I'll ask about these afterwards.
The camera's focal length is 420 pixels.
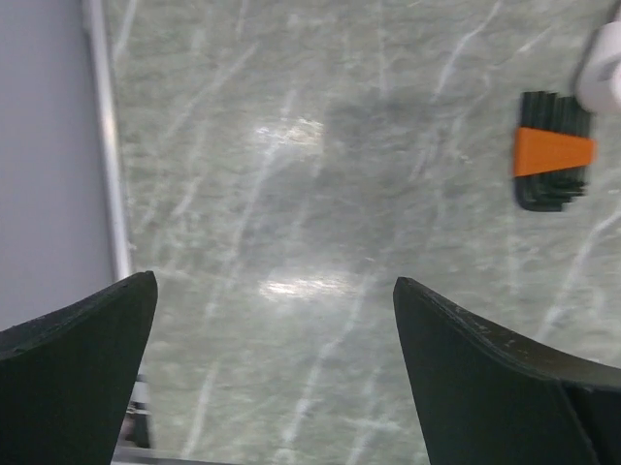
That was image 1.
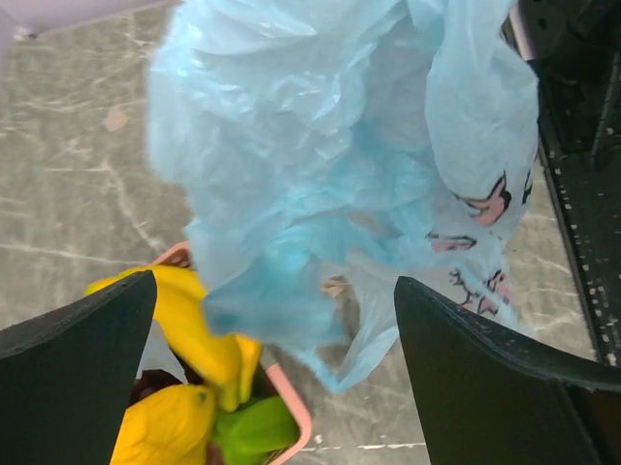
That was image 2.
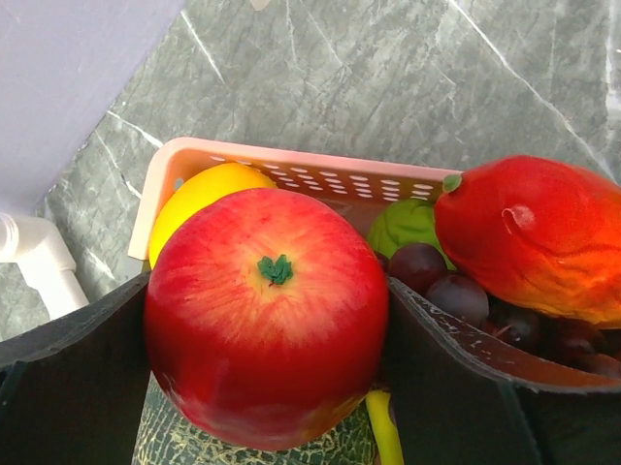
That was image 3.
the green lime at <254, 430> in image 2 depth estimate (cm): 31.1
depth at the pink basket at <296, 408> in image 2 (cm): 33.1
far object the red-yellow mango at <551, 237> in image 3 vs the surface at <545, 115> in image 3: surface at <545, 115> in image 3
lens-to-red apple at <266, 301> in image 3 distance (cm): 9.4
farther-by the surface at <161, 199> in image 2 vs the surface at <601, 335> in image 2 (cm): 12.5
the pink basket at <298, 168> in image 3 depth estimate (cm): 20.6
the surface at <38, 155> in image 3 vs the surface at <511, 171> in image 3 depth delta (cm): 16.4
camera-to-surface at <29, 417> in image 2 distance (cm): 7.5
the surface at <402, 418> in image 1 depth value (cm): 34.0
